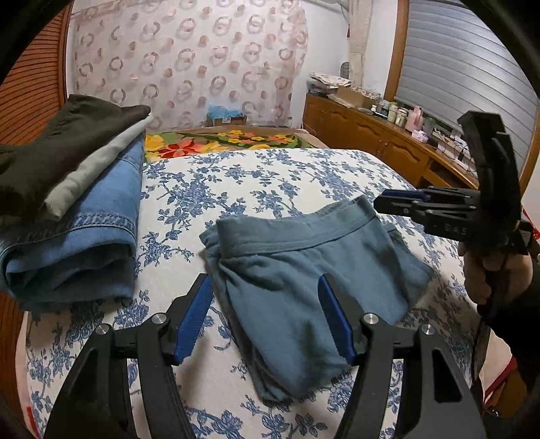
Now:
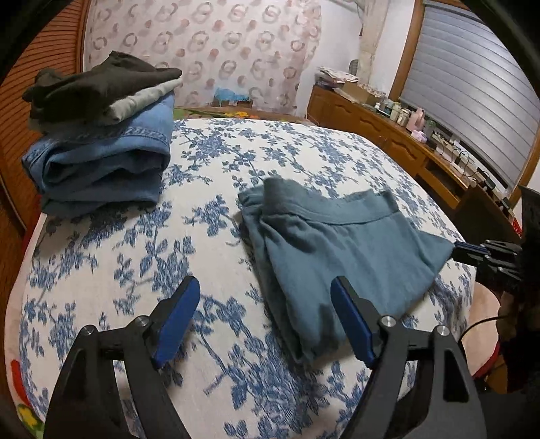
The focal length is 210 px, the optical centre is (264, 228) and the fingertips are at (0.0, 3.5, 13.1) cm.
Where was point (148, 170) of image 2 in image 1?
[113, 262]
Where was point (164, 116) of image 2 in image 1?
[123, 184]
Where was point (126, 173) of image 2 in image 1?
[89, 270]
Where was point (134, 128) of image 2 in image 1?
[84, 215]
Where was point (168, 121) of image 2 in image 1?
[128, 191]
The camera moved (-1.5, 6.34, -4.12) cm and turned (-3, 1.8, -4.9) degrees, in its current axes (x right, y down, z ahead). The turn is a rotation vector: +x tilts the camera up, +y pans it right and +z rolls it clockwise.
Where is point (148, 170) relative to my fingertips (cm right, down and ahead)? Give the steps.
Match in image 1: (113, 262)
Lens distortion: too large to triangulate
Depth ≈ 17.3 cm
Right of the camera ≈ -11.1 cm
Down from the camera ≈ -5.6 cm
Offset = (right, down, depth) - fingertips = (-11.1, -5.6, 17.3) - (0.0, 3.5, 13.1) = (-11.1, -9.1, 4.2) cm
If I closed now, would that point be between the fingertips? no
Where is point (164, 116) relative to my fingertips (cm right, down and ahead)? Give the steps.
Match in image 1: (123, 184)
Lens distortion: large, but it has little effect on this depth
With the camera's turn undone = (123, 184) rotated by (3, -1.8, 4.9) degrees = (116, 159)
Parallax in x = 116 - 164 = -48 px
Pixels from centre = 116 - 264 = -148 px
Depth = (focal length · move right - pixels from centre · move ahead) / parallax = (210 · (-1.5) - (-148) · (-4.12)) / (-48) = (-315 - 609.76) / (-48) = -924.76 / (-48) = 19.3 cm
Right of the camera ≈ -11.3 cm
Down from the camera ≈ -12.6 cm
Offset = (right, down, depth) - fingertips = (-11.3, -12.6, 19.3) - (0.0, 3.5, 13.1) = (-11.3, -16.1, 6.2) cm
If I closed now, would that point be between the fingertips? no
